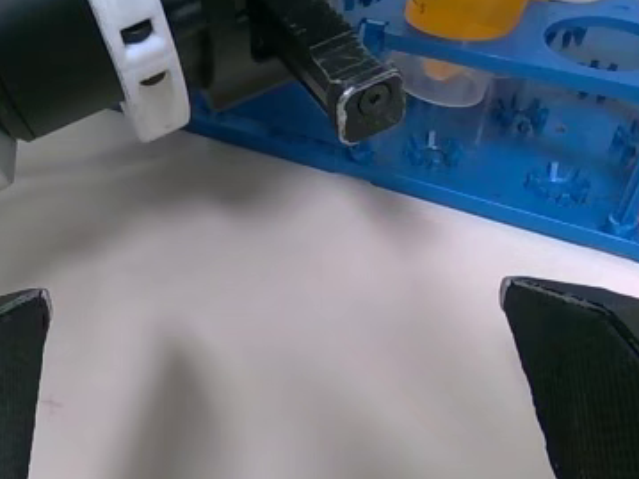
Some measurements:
(1) Determine whether the spot at (630, 154) or the spot at (269, 321) is closer to the camera. Return JSON.
Solution: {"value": "spot at (269, 321)"}
(2) Determine whether the spot at (586, 193) or the spot at (355, 113) is closer to the camera. Return JSON.
Solution: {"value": "spot at (355, 113)"}
(3) Determine whether the spot at (271, 357) or the spot at (420, 212) is closer to the camera. Return JSON.
Solution: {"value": "spot at (271, 357)"}
(4) Camera-to-spot at (440, 367) range in meters? Return JSON.
Solution: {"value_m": 0.161}
(5) how far away is the spot at (271, 357) from the spot at (630, 154)
In meters, please. Return JSON.
Solution: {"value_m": 0.116}
